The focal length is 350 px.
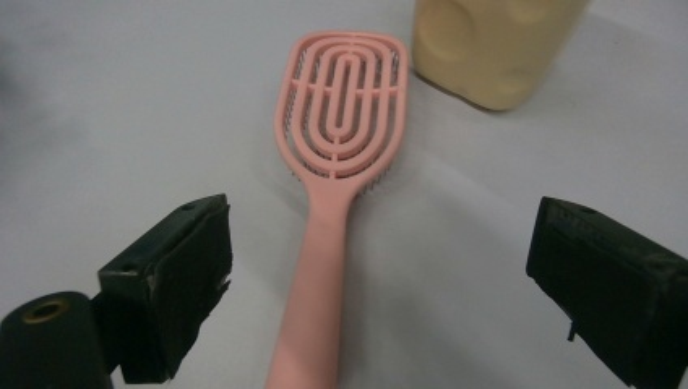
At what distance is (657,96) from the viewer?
226 mm

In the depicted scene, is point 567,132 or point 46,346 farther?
point 567,132

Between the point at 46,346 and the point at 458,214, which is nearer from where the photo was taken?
the point at 46,346

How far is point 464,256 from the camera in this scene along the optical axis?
189 millimetres

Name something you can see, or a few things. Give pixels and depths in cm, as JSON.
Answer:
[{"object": "handle", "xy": [318, 308], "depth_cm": 15.8}]

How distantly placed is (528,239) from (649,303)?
0.458ft

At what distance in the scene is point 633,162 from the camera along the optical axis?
207 mm

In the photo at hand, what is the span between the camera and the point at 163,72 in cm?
26.3

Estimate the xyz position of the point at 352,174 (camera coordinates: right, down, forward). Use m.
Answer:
(0.005, -0.011, 0.190)

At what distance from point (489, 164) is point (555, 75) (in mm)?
89

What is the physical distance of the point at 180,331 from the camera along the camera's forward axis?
2.73 inches

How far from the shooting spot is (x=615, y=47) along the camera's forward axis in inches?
9.69

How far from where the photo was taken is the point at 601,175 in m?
0.204

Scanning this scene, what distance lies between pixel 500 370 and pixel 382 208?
0.099 meters

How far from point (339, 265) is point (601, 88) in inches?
8.29

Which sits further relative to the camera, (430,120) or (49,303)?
(430,120)

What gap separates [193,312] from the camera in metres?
0.074

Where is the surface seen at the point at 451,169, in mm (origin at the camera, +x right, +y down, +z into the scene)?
(65, -15, 212)
